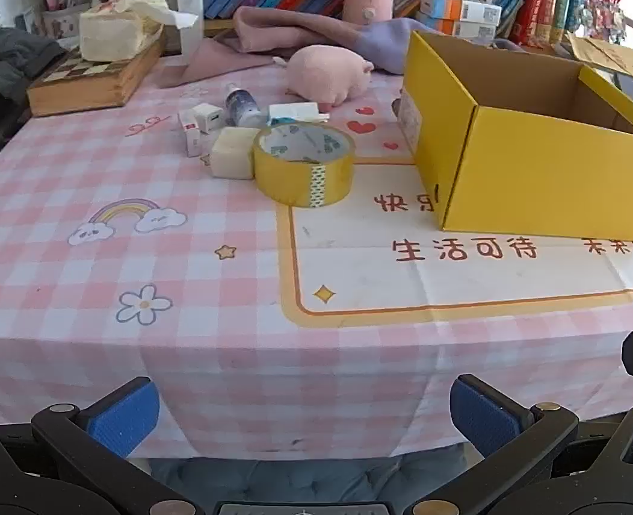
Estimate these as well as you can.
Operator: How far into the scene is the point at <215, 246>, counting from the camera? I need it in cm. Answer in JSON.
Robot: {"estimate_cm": 34.7}
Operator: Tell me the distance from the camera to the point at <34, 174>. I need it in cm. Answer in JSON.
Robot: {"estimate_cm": 41.8}
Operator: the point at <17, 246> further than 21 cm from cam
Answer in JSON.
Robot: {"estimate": true}
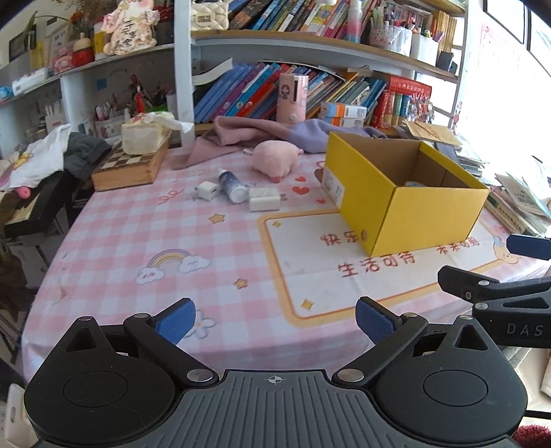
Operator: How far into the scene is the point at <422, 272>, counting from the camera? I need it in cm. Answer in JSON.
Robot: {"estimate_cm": 34.3}
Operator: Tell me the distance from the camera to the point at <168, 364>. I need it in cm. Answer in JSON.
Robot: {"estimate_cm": 6.3}
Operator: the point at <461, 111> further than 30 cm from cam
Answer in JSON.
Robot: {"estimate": true}
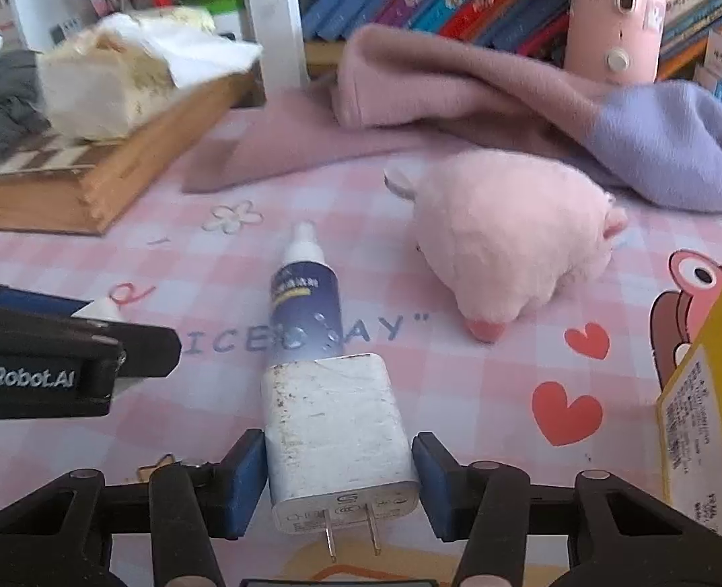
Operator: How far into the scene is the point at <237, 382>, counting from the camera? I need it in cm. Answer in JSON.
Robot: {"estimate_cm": 22.8}
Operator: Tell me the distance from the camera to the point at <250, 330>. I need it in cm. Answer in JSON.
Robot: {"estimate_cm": 25.1}
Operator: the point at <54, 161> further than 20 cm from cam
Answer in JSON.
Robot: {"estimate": true}
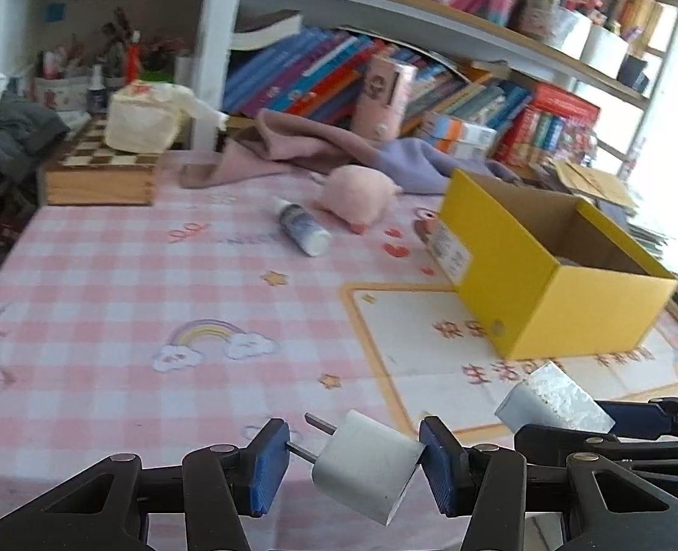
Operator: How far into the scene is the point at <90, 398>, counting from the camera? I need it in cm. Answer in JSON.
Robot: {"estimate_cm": 28.8}
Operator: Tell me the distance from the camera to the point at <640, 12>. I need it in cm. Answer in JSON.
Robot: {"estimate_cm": 76.1}
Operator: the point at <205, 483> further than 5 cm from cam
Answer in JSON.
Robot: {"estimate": true}
